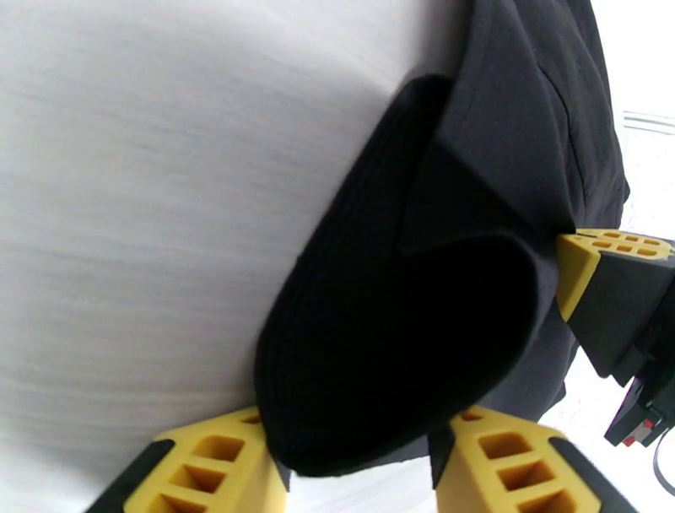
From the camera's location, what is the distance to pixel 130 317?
61 mm

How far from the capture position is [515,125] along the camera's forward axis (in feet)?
0.37

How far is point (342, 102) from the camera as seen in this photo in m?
0.09

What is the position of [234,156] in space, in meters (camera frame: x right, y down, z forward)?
(-0.024, -0.020, 0.071)

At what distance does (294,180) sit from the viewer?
82mm

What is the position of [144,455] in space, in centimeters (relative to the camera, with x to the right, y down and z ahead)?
(-4.2, 4.2, 5.4)

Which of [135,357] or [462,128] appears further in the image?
[462,128]

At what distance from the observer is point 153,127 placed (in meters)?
0.06

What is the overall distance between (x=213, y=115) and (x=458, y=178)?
0.246 ft

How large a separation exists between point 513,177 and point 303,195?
82mm

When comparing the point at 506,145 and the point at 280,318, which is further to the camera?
the point at 506,145

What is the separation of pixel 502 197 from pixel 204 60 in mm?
107

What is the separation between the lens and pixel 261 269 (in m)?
0.08

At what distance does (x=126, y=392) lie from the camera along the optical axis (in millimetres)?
62

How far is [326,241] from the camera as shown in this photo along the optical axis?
88 mm

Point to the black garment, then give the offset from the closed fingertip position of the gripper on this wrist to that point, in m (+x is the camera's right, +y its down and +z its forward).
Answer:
[397, 337], offset (0.012, -0.023, 0.011)

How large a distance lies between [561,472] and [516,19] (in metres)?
0.15

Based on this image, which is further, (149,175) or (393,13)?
(393,13)
